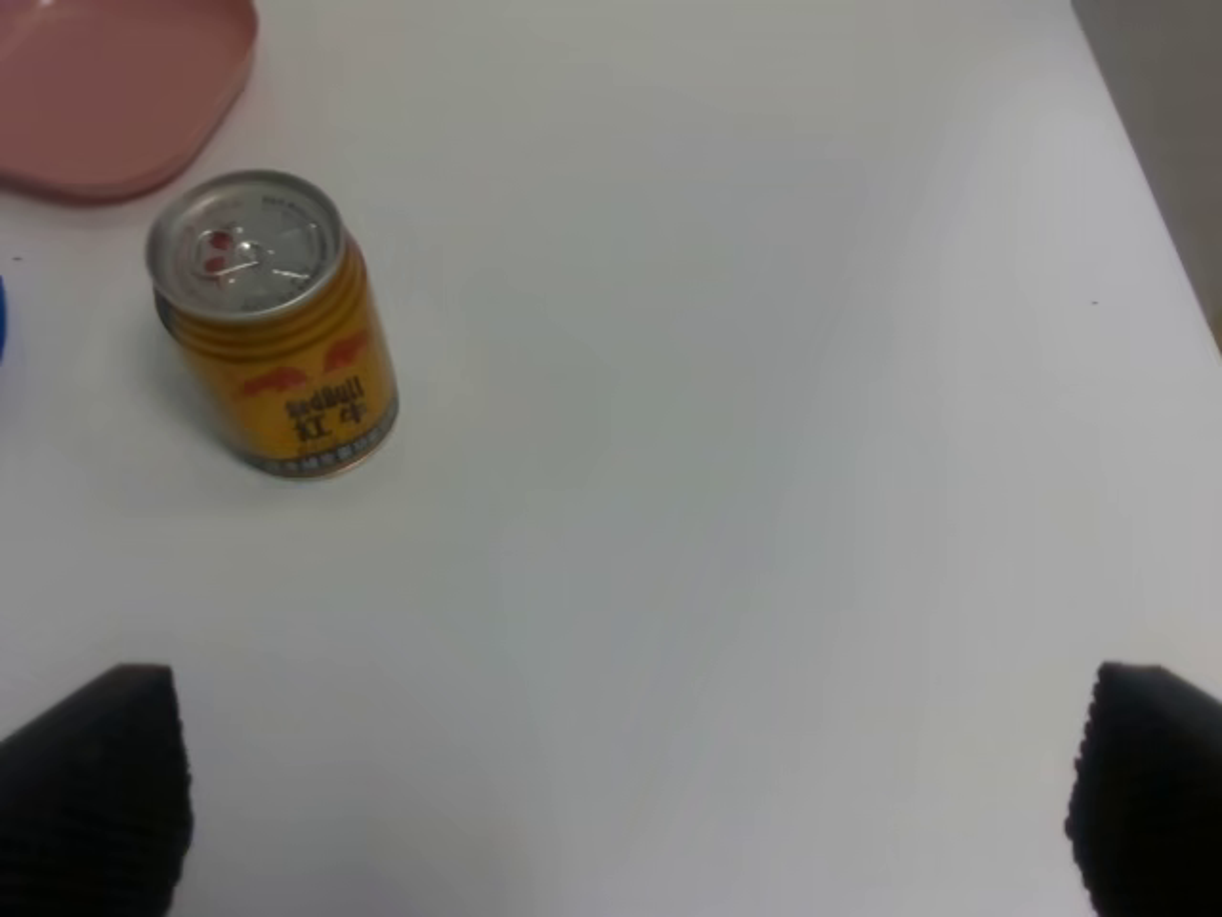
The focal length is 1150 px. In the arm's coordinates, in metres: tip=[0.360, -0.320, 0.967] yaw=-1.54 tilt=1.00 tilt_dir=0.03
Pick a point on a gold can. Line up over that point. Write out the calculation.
Gold can: at (285, 325)
Spot straight below the gripper: below the image
Offset right in the image ≈ -0.102 m
Offset up in the image ≈ 0.192 m
Image right, in the arm's axes = (cos(yaw), sin(yaw)) = (cos(-1.54), sin(-1.54)) = (0.031, -1.000)
Image up, in the arm's axes = (-sin(yaw), cos(yaw)) = (1.000, 0.031)
Move = offset right · image right + offset up · image up = -0.102 · (0.031, -1.000) + 0.192 · (1.000, 0.031) = (0.189, 0.108) m
New position = tip + move = (0.360, -0.320) + (0.189, 0.108) = (0.549, -0.212) m
Distance to move = √(0.189² + 0.108²) = 0.218 m
Lined up before moving (within 0.02 m)? 0.218 ≥ 0.02, so no
